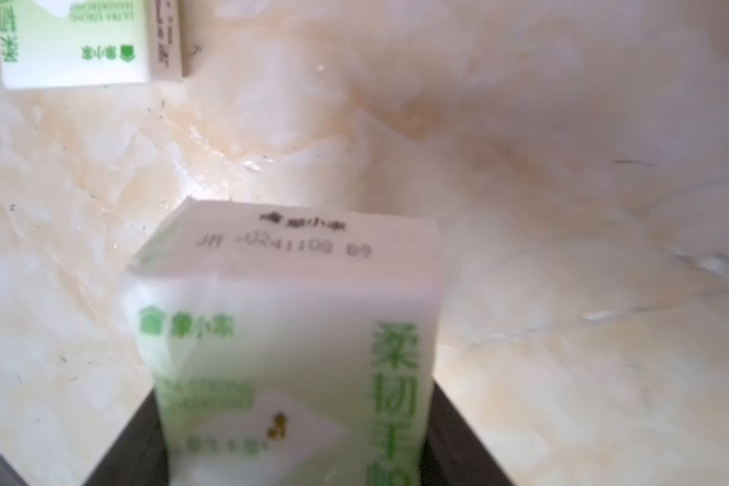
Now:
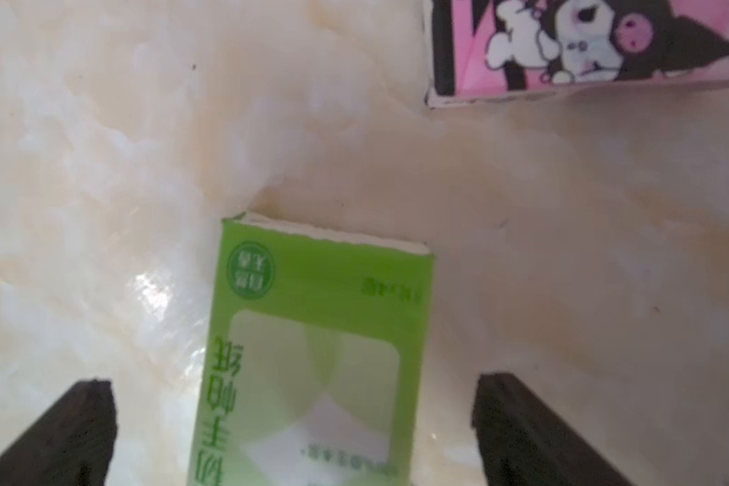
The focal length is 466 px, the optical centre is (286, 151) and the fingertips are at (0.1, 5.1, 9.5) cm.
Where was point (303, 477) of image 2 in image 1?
[66, 0]
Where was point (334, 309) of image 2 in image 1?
out of view
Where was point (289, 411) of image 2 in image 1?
out of view
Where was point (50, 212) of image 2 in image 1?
out of view
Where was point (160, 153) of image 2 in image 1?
out of view
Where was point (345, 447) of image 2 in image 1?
out of view
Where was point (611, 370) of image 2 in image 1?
out of view
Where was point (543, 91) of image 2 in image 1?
out of view
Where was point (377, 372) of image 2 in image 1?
out of view
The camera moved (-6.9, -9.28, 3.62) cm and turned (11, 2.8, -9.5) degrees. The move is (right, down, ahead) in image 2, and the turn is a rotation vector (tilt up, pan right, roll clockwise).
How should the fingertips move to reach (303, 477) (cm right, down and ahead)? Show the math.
In image 1: (66, 0)
Lens distortion: small, but non-square pixels can throw off triangulation
Estimated depth ≈ 10.3 cm
Right of the camera ≈ 0.4 cm
Down from the camera ≈ 6.7 cm
Offset = (right, down, depth) - fingertips = (0.4, 6.7, 10.3) - (0.1, 5.1, 9.5) = (0.3, 1.6, 0.8) cm
Would closing now pinch that exact spot? no
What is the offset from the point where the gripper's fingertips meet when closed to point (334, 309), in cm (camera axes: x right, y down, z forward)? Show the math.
In image 1: out of view, so can't triangulate
Estimated depth ≈ 10.5 cm
Right of the camera ≈ 1.1 cm
Down from the camera ≈ 3.3 cm
Offset = (right, down, depth) - fingertips = (1.1, 3.3, 10.5) - (0.1, 5.1, 9.5) = (1.0, -1.8, 1.0) cm
Would closing now pinch that exact spot? no
